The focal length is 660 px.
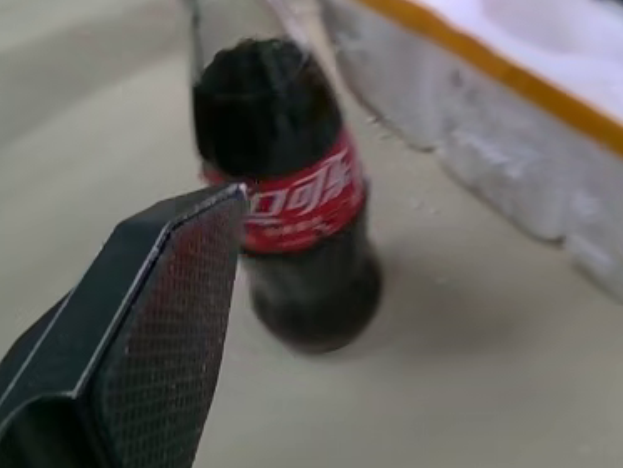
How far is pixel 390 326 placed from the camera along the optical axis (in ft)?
0.928

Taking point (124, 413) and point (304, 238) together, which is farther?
point (304, 238)

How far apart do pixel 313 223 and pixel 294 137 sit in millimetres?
31

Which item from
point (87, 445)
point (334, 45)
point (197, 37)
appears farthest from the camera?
point (334, 45)

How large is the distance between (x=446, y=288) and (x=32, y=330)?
238 mm

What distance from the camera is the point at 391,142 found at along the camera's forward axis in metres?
0.337

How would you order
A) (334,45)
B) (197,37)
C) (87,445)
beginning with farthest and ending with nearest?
(334,45) > (197,37) > (87,445)

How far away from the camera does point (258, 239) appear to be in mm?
221

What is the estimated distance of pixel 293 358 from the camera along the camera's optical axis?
282 mm

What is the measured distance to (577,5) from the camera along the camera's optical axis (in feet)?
0.869

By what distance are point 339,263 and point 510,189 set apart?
0.085 m

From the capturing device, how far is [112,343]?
0.064 meters

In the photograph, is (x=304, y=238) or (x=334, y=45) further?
(x=334, y=45)

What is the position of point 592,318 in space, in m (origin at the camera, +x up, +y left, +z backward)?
(-0.035, -0.117, -0.267)

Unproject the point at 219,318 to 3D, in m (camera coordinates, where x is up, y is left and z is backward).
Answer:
(-0.011, 0.012, -0.092)

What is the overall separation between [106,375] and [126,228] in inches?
0.92

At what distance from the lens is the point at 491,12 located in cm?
25.5

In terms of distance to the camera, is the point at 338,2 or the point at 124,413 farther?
the point at 338,2

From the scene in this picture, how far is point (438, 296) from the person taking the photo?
0.940 feet

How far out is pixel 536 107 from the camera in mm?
222

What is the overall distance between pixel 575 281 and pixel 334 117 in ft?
0.455

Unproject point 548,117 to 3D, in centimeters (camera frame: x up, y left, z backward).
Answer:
(4.1, -8.3, -22.1)

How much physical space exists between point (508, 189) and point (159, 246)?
0.728ft
